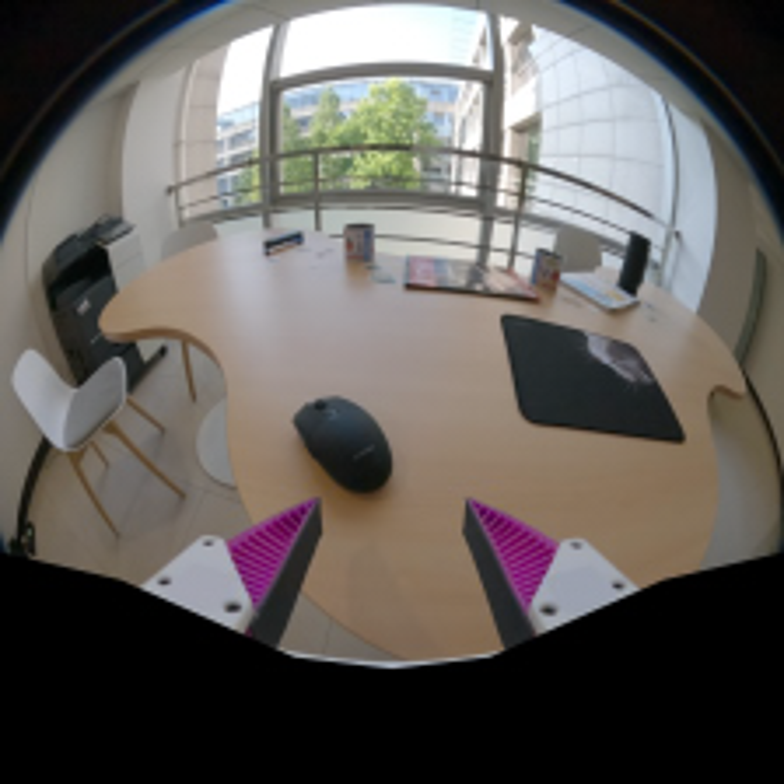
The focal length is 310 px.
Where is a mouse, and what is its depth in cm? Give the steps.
Pixel: (341, 435)
Endpoints: (322, 466), (372, 416)
Span in pixels = √((372 − 322)² + (466 − 416)²) = 71 px
Actual span ≈ 5.9 cm
Distance from the camera = focal length × actual span ÷ span in pixels = 310 × 5.9 ÷ 71 = 25.8 cm
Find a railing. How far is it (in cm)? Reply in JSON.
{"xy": [502, 190], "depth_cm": 152.7}
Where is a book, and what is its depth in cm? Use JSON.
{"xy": [435, 274], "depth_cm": 59.9}
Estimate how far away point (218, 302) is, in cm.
51.7
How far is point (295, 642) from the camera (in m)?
0.65
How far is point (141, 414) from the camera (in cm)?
104.5
